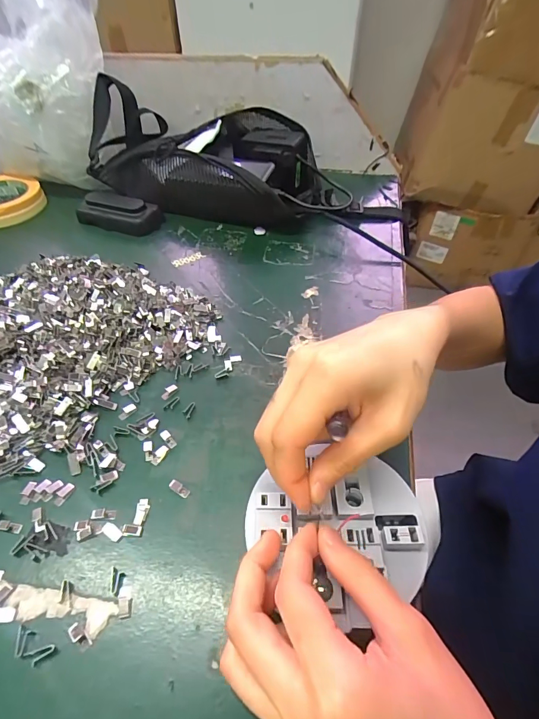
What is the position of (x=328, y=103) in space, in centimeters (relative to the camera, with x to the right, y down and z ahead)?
(7.9, -34.0, 50.7)

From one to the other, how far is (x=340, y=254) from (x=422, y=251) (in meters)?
1.161

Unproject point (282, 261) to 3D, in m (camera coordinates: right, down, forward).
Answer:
(0.014, -0.108, 0.420)

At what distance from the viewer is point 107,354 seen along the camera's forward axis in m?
0.316

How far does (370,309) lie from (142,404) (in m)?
0.225

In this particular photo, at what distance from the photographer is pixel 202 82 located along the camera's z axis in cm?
51.9

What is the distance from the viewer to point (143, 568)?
0.717 ft

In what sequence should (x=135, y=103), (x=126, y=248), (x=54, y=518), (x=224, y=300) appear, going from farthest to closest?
1. (x=135, y=103)
2. (x=126, y=248)
3. (x=224, y=300)
4. (x=54, y=518)

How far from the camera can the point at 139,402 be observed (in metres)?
0.296

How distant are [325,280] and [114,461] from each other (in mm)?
263

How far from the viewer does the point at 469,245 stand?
53.71 inches

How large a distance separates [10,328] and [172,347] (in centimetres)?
13.7

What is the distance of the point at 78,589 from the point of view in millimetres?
214

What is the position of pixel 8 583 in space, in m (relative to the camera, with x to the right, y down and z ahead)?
(-0.147, 0.126, 0.215)

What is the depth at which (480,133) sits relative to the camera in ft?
3.669

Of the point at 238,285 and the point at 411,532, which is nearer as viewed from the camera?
the point at 411,532

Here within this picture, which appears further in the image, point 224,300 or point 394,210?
point 394,210

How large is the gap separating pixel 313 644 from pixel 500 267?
1.576m

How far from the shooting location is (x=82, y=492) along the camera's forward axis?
24.9cm

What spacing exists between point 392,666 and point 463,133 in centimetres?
136.1

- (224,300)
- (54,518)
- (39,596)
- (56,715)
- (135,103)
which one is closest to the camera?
(56,715)

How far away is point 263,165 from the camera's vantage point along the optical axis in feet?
1.494

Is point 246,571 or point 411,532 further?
point 411,532
